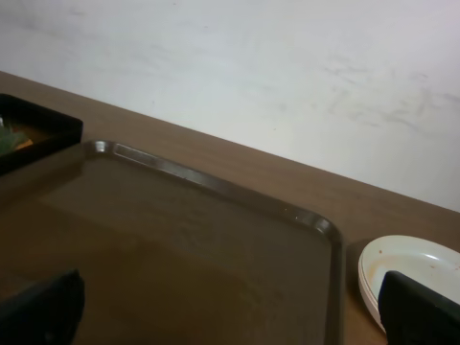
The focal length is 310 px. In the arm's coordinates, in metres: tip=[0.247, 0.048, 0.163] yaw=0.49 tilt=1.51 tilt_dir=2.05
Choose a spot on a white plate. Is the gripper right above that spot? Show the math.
White plate: at (429, 263)
Going straight down, the gripper lands: below the image
Offset right in the image ≈ 0.296 m
Offset up in the image ≈ 0.233 m
Image right, in the arm's axes = (cos(yaw), sin(yaw)) = (cos(0.49), sin(0.49)) = (0.882, 0.471)
Image up, in the arm's axes = (-sin(yaw), cos(yaw)) = (-0.471, 0.882)
Move = offset right · image right + offset up · image up = 0.296 · (0.882, 0.471) + 0.233 · (-0.471, 0.882) = (0.151, 0.345) m
Target = tip + move = (0.247, 0.048) + (0.151, 0.345) = (0.398, 0.393) m
Distance to move = √(0.151² + 0.345²) = 0.377 m
Lined up (within 0.02 m)? 0.377 ≥ 0.02, so no
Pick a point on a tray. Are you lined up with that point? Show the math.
Tray: at (208, 263)
Going straight down, the gripper lands: below the image
Offset right in the image ≈ 0.010 m
Offset up in the image ≈ 0.189 m
Image right, in the arm's axes = (cos(yaw), sin(yaw)) = (cos(0.49), sin(0.49)) = (0.882, 0.471)
Image up, in the arm's axes = (-sin(yaw), cos(yaw)) = (-0.471, 0.882)
Move = offset right · image right + offset up · image up = 0.010 · (0.882, 0.471) + 0.189 · (-0.471, 0.882) = (-0.080, 0.171) m
Target = tip + move = (0.247, 0.048) + (-0.080, 0.171) = (0.167, 0.219) m
Distance to move = √((-0.080)² + 0.171²) = 0.189 m
Lined up (within 0.02 m)? 0.189 ≥ 0.02, so no
